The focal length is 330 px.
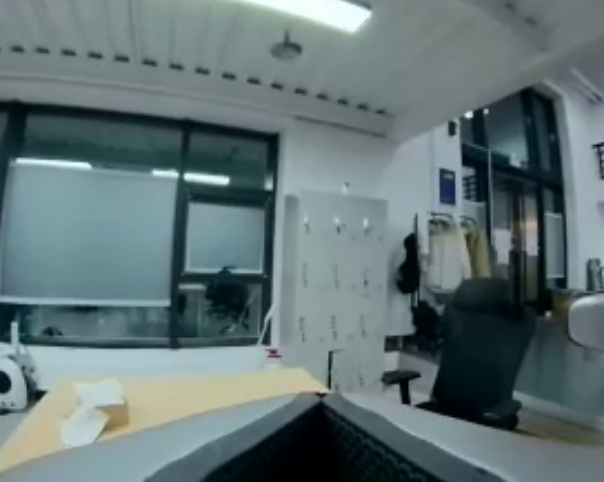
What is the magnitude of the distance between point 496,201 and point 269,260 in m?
3.743

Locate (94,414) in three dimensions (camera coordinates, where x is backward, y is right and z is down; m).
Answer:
(-0.740, -0.537, 0.450)

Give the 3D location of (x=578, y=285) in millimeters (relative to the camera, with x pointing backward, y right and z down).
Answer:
(-5226, 5226, 884)

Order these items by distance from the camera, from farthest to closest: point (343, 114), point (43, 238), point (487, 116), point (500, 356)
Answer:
point (487, 116) → point (343, 114) → point (43, 238) → point (500, 356)

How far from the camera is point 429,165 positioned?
12.493 feet

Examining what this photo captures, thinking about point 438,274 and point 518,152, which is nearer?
point 438,274

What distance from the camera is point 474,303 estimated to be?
1555mm

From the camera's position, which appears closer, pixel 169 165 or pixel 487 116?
pixel 169 165

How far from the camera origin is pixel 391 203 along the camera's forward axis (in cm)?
355.2

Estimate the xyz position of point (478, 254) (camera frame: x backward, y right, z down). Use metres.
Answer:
(-3.434, 1.950, 0.157)

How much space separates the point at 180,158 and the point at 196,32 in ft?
4.047

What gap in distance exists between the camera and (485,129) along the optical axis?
4660 mm

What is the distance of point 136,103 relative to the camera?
2.723 meters

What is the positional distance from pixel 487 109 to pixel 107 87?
5.354 meters

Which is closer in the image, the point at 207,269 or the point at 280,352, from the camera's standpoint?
the point at 280,352

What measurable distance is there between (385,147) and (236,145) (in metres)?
1.619

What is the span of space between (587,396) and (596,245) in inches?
207.29

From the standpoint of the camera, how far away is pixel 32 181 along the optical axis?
99.64 inches

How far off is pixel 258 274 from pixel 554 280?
550.5 cm

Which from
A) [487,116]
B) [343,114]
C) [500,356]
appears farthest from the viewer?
[487,116]

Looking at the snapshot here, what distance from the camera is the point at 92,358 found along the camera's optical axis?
254.0cm

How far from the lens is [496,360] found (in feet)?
4.520

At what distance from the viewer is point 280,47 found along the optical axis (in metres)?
1.794
